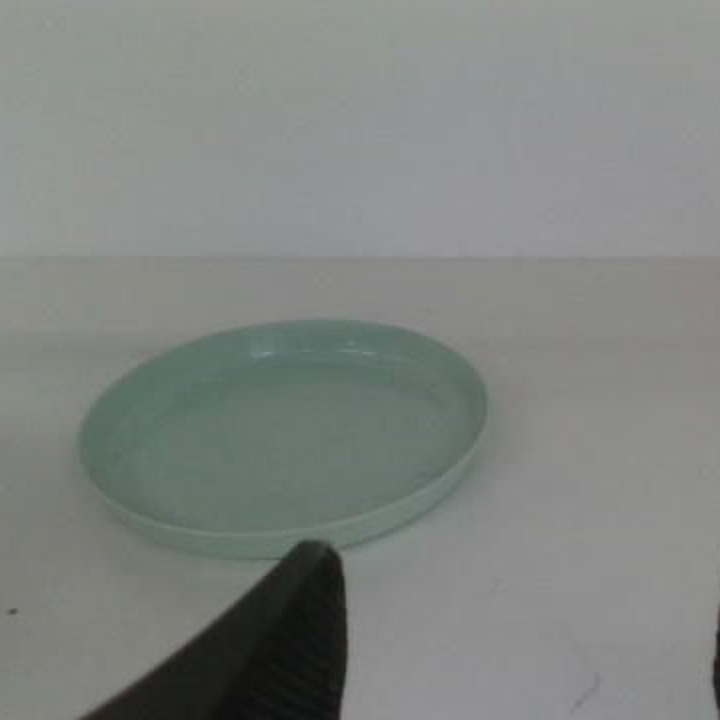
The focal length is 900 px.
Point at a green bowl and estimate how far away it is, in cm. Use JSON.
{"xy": [287, 433], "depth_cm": 44.7}
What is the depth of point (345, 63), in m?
0.582
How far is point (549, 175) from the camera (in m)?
0.619
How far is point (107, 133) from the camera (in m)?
0.604
